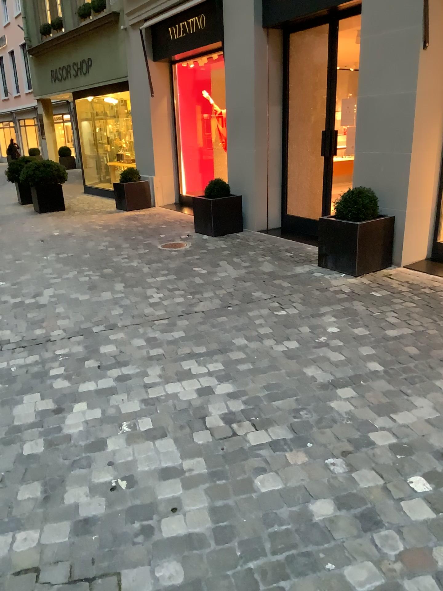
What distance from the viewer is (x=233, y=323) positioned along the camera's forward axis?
3.60 metres

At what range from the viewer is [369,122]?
187 inches

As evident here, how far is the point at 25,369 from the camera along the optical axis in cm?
302

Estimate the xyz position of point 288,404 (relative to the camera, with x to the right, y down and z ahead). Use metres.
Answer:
(0.35, 0.59, 2.49)

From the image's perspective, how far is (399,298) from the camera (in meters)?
3.93

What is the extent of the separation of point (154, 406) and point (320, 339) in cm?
127

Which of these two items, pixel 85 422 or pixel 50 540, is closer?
pixel 50 540

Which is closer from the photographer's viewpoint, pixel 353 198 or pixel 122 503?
pixel 122 503

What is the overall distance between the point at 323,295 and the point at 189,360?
1554 mm

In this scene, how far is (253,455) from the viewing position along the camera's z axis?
210 centimetres

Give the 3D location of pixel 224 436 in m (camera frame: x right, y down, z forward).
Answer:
(0.02, 0.68, 2.24)

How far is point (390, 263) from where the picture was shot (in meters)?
4.82

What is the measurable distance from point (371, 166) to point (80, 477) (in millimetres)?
4019

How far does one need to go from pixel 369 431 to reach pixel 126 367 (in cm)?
147

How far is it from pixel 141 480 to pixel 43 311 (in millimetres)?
2409

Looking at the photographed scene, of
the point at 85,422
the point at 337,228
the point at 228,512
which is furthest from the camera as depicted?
the point at 337,228

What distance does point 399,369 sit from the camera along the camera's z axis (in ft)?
9.09

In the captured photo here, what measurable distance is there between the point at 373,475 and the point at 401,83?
372 cm

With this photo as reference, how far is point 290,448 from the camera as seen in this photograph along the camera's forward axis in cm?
213

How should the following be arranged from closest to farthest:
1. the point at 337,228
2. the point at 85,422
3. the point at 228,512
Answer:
the point at 228,512 < the point at 85,422 < the point at 337,228

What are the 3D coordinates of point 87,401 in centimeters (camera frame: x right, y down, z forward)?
(-71, 60, 259)

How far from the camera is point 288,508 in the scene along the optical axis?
1794mm

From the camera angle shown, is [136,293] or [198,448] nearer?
[198,448]
